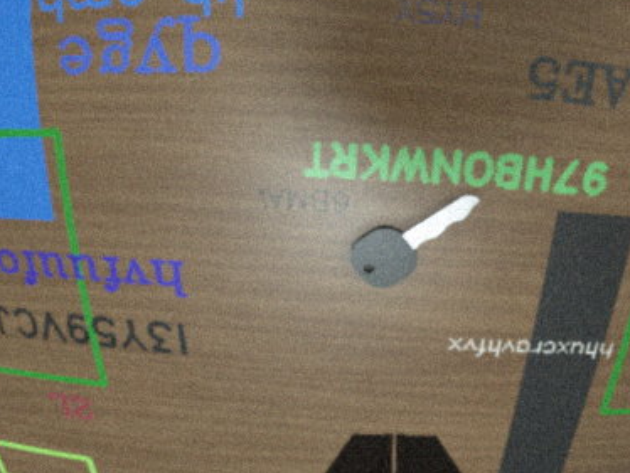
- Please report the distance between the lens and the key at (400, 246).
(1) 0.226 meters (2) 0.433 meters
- 1
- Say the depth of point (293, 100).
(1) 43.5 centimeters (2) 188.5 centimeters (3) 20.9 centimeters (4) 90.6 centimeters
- 3
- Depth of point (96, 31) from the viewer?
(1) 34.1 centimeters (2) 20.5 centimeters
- 2
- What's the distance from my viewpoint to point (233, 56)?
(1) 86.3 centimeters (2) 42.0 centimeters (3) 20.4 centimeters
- 3
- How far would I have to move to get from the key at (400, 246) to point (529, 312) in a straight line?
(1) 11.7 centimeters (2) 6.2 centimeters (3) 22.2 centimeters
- 2
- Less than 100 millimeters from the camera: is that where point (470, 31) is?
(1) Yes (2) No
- 2
